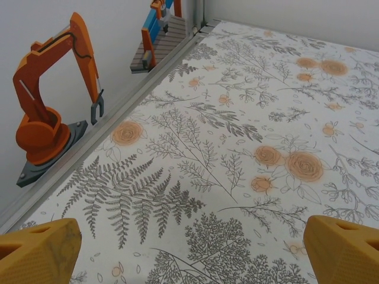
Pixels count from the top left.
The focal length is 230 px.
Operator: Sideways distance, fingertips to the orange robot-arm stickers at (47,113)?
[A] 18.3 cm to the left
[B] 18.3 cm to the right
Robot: A
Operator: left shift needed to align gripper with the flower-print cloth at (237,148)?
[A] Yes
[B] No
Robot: B
